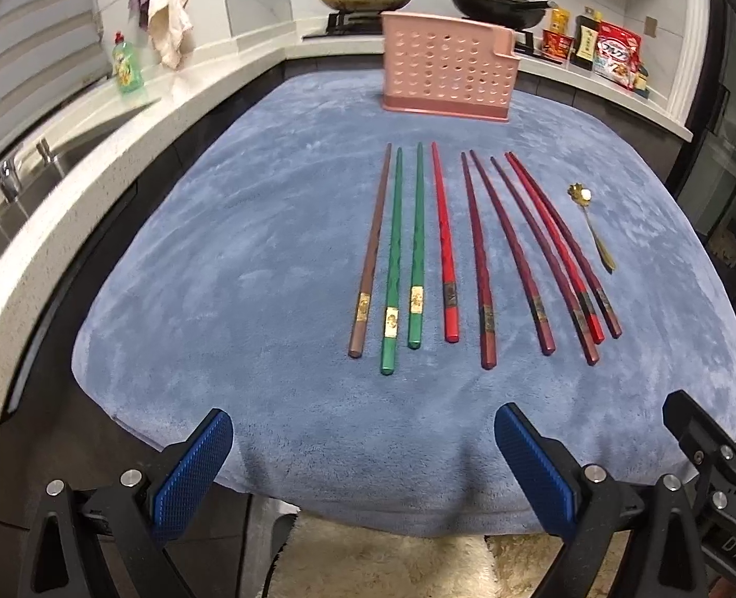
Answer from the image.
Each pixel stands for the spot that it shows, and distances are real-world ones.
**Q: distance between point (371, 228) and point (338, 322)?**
83 millimeters

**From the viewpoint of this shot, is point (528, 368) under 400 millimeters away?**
Yes

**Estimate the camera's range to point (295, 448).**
144 millimeters

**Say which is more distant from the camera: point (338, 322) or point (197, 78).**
Point (197, 78)

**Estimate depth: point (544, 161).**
315 millimeters

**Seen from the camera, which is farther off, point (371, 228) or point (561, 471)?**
Point (371, 228)

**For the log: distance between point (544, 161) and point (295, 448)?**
385 millimeters

